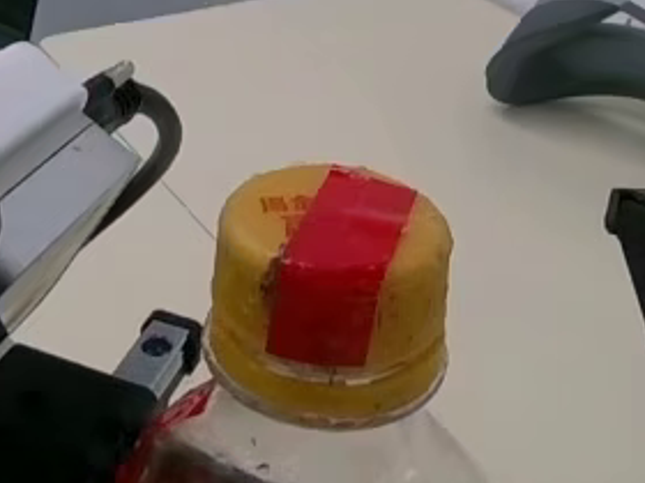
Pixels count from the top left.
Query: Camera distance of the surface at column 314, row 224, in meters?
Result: Around 0.102 meters.
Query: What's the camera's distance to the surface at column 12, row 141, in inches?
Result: Roughly 4.4 inches.
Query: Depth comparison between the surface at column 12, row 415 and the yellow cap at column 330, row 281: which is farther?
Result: The surface at column 12, row 415 is the more distant one.
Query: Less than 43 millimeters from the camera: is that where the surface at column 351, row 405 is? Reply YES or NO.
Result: NO.
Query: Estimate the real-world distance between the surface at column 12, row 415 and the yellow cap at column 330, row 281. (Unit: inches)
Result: About 3.0 inches apart.
